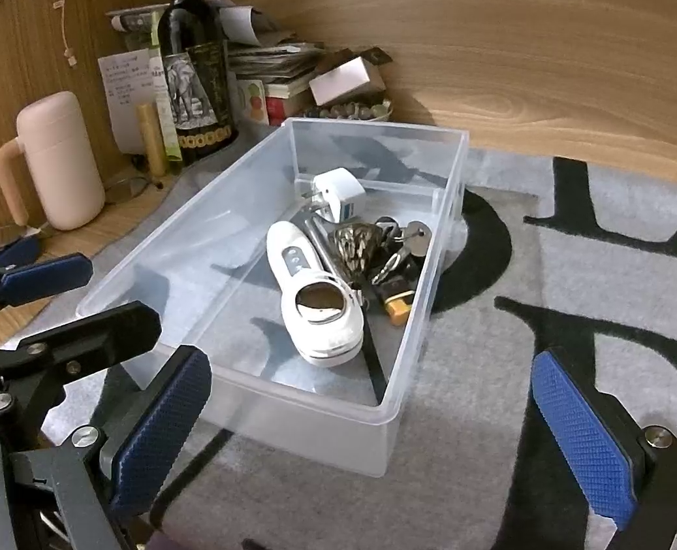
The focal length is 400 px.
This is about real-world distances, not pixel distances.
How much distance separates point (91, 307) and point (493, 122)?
0.472m

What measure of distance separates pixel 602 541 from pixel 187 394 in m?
0.180

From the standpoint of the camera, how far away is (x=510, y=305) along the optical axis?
0.819ft

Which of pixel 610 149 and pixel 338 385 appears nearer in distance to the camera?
pixel 338 385

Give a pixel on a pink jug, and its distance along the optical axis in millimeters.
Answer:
(54,162), 343 millimeters

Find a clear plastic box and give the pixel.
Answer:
[315,424]

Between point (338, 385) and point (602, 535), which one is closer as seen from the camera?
point (602, 535)

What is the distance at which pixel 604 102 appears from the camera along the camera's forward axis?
1.225 feet

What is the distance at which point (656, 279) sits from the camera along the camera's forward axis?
24.5 centimetres

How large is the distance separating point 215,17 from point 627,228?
1.531 feet

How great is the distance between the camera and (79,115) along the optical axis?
1.154 ft

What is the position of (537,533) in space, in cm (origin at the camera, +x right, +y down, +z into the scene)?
(8.3, 11.7, 13.4)

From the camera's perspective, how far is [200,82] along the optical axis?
36.8cm

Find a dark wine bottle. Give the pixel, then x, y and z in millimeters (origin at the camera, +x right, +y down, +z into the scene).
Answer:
(194, 71), at (-153, -205, 358)

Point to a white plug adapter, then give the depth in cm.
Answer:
(338, 194), 31.4 cm

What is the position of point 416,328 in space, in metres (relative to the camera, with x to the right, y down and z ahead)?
(0.032, 0.022, 0.162)

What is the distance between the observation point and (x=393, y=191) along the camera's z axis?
35.0 cm

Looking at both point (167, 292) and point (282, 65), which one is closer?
point (167, 292)

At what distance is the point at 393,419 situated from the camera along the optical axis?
4.91 inches

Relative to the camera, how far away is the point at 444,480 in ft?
0.543

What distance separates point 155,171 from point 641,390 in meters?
0.558
